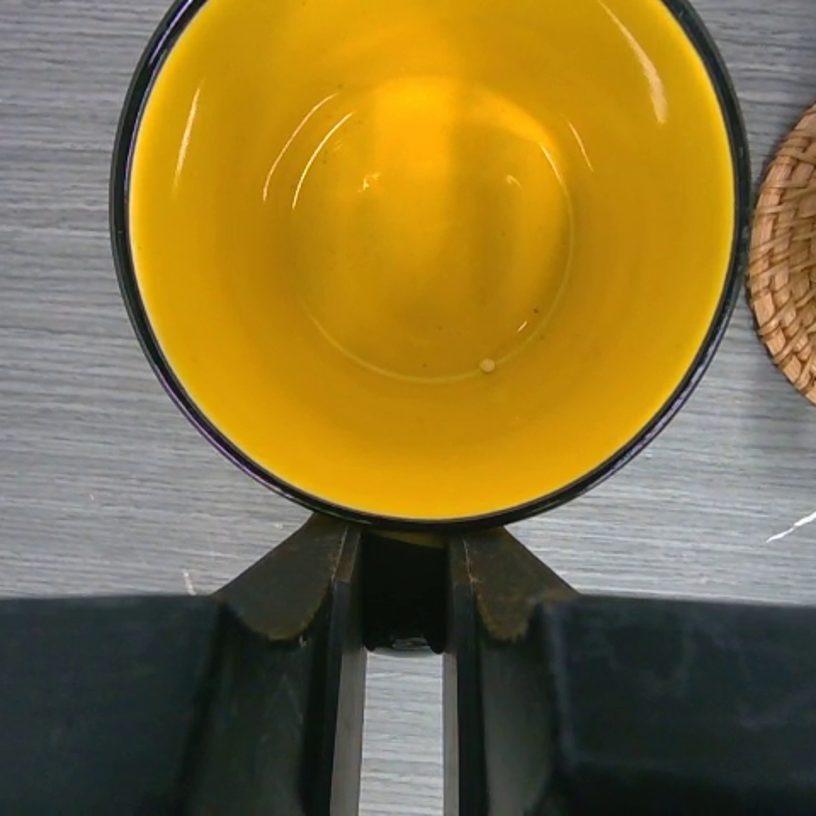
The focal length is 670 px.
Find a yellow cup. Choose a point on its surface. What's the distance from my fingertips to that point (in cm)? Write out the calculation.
Where the fingertips would meet: at (400, 486), depth ≈ 14.9 cm
Yellow cup: at (430, 237), depth ≈ 15.3 cm
Ahead = object depth − fingertip depth = 15.3 − 14.9 = 0.4 cm
Right of the fingertips ≈ 0.7 cm
Down from the fingertips ≈ -5.7 cm
Straight-line distance = √(ahead² + right² + down²) = √(0.4² + 0.7² + (-5.7)²) = 5.8 cm
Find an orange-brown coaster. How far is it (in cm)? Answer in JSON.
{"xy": [808, 187], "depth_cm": 16.9}
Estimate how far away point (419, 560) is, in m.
0.106
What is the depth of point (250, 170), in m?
0.121
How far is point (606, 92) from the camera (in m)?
0.110
